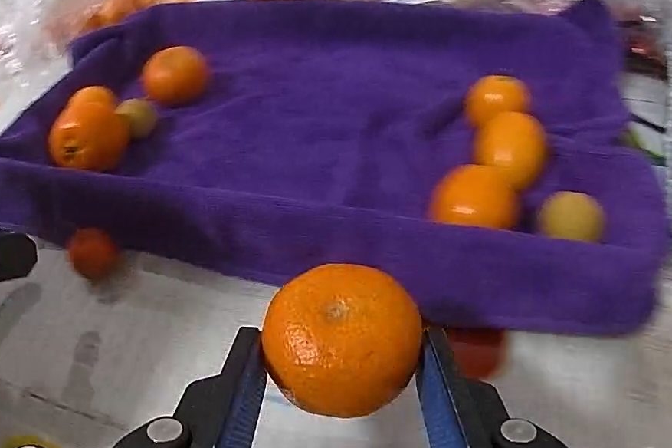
Quick check: width of the orange @ 342,331? No need to be exact. 4 centimeters
Where along the depth axis is the orange @ 342,331, counting from the camera? No need to be exact. 10 centimeters
